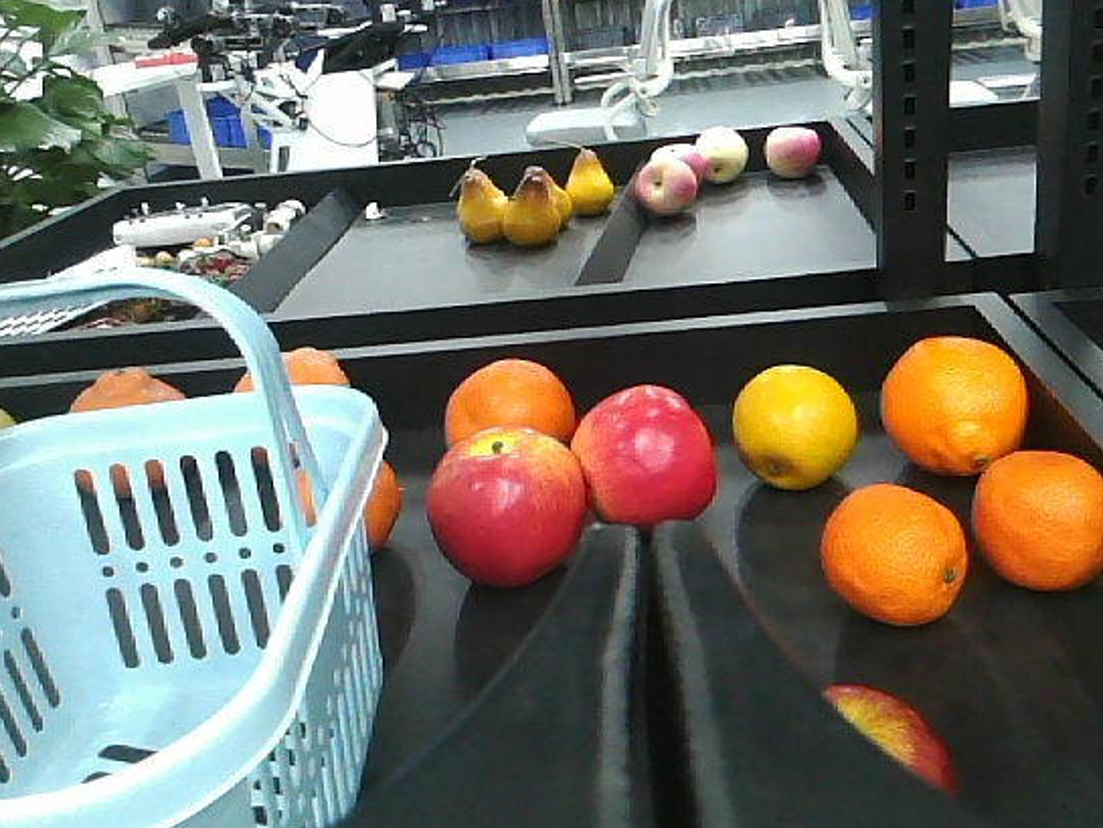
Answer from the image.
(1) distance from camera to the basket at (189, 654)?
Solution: 0.518 m
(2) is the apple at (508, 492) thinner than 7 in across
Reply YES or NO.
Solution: YES
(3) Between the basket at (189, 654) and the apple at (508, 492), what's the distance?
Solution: 0.181 m
